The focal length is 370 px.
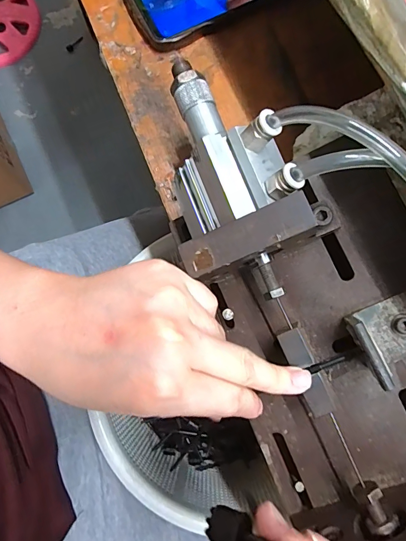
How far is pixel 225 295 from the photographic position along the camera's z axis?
0.26m

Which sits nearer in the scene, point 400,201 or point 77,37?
point 400,201

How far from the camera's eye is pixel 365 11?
0.552 ft

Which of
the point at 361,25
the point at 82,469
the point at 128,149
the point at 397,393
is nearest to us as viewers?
the point at 361,25

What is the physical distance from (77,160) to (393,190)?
3.291 ft

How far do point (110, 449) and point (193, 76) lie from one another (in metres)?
0.40

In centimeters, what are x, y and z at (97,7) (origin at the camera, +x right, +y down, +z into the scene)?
(-9.3, -23.3, 31.5)

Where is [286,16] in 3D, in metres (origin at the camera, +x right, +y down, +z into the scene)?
(0.073, -0.222, 0.310)

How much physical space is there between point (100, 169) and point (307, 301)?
97.6 cm

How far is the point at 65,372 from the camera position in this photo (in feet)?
0.55

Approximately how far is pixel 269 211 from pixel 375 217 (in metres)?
0.10

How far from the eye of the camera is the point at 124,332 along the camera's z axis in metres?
0.16

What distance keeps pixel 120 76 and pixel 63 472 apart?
0.39m

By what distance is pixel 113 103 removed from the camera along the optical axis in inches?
42.09

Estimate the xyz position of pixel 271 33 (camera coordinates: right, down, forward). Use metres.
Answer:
(0.059, -0.207, 0.312)

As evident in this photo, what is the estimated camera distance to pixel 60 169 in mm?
1075

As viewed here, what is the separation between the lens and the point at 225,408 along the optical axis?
0.17 metres

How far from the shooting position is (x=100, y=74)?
1079 mm

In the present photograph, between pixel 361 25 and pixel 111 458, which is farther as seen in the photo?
pixel 111 458

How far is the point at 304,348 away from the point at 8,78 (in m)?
1.23

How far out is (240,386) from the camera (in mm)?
182

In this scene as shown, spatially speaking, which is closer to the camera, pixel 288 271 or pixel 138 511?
pixel 288 271

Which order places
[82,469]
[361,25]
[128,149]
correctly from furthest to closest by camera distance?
[128,149]
[82,469]
[361,25]
